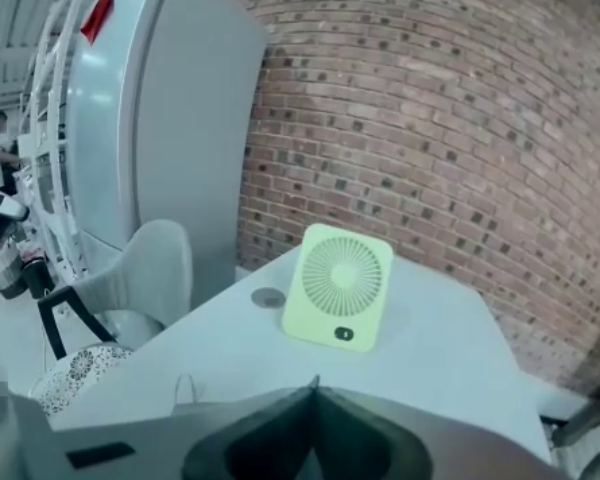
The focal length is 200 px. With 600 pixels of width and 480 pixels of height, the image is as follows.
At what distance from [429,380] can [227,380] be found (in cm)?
26.8

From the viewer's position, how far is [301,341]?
251 millimetres

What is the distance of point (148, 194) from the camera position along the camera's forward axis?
51.8 cm

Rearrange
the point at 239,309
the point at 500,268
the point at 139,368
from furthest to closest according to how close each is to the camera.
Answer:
the point at 500,268, the point at 239,309, the point at 139,368

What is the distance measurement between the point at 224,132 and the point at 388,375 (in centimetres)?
87.4

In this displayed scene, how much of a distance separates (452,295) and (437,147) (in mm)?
534

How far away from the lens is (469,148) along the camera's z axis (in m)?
0.599

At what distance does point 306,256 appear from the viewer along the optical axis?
11.09 inches

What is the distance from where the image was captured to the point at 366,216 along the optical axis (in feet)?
2.679

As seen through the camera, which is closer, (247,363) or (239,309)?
(247,363)

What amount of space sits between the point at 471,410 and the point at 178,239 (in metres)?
0.590

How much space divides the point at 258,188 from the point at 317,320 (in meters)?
0.833

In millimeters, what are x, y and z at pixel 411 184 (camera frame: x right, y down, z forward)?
(415, -226, 717)

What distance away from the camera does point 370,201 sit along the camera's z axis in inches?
31.41

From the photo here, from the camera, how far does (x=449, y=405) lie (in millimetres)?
169

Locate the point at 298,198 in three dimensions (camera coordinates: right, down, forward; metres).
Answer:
(-0.007, -0.182, 0.914)

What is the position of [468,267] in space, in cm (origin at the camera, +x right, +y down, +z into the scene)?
(69.2, 8.5, 68.3)

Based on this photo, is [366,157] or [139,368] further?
[366,157]

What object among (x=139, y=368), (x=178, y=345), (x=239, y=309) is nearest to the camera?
(x=139, y=368)

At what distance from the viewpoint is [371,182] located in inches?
30.64

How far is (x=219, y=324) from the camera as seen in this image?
0.847ft

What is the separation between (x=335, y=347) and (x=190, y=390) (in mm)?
182

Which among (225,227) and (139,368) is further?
(225,227)
